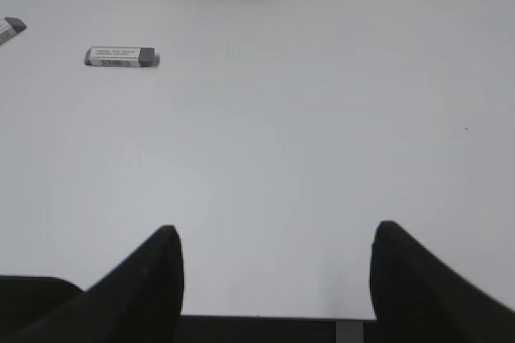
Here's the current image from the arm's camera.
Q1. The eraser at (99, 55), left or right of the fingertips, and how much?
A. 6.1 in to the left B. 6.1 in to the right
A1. A

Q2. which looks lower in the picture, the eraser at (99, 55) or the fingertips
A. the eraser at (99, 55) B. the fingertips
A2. B

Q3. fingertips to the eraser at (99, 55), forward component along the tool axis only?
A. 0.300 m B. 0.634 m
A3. A

